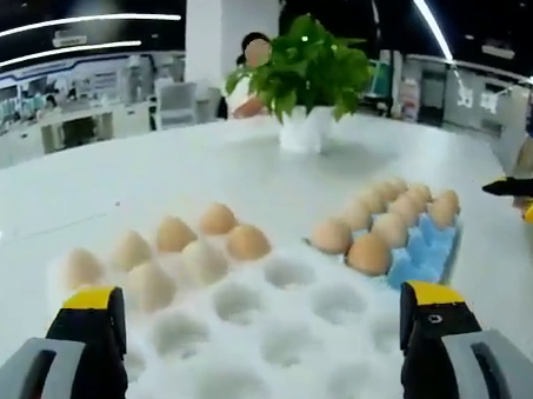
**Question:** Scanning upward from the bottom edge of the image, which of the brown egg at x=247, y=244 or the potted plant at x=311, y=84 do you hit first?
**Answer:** The brown egg.

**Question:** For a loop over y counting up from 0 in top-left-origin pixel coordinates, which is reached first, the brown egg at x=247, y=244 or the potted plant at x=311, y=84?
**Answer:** The potted plant.

